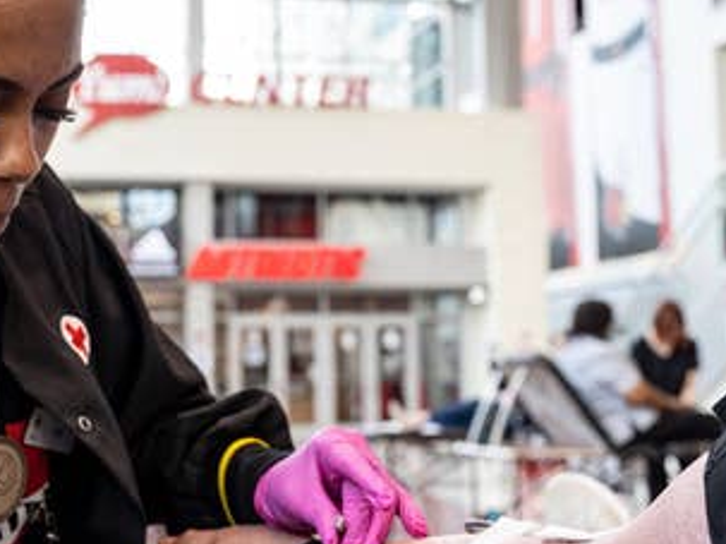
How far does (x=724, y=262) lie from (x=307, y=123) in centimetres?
617

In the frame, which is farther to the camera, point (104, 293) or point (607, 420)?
point (607, 420)

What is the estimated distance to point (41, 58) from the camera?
41.9 inches

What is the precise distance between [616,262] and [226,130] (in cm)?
731

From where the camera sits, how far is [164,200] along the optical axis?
16.6 metres

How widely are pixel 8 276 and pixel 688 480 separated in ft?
2.18

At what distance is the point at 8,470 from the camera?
122cm

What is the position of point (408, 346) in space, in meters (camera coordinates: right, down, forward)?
(0.60, 1.01, 18.16)

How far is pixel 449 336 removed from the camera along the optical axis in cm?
1805

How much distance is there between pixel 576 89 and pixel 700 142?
4.24 metres

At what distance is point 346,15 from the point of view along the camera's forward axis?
66.2 ft

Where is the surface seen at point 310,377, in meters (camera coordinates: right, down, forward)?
(-0.72, 1.42, 17.79)

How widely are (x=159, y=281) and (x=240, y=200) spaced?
1574 millimetres

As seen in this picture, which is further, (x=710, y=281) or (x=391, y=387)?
(x=391, y=387)

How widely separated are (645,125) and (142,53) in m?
7.75

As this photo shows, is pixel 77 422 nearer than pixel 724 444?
No

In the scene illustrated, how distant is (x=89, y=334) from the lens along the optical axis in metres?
1.44

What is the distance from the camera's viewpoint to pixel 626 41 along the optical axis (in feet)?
67.3

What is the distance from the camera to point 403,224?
18.1 m

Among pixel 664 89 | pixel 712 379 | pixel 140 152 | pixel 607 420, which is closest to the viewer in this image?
pixel 607 420

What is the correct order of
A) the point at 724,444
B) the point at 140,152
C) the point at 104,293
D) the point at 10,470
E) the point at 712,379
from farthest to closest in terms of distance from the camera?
1. the point at 140,152
2. the point at 712,379
3. the point at 104,293
4. the point at 10,470
5. the point at 724,444

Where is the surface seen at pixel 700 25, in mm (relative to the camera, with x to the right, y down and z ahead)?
(4574, -3372, 18314)

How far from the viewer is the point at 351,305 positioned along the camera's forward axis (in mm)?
18036
